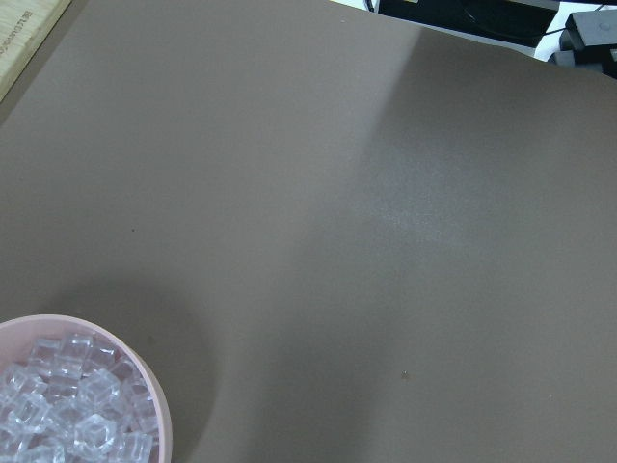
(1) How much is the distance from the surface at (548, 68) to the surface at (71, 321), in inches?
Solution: 20.7
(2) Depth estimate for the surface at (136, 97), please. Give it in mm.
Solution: 508
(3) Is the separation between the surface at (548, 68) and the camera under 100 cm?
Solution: yes
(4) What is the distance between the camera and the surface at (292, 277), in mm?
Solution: 433
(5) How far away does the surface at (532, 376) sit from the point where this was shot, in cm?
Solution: 39.3
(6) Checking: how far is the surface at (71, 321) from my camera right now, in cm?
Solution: 33.4
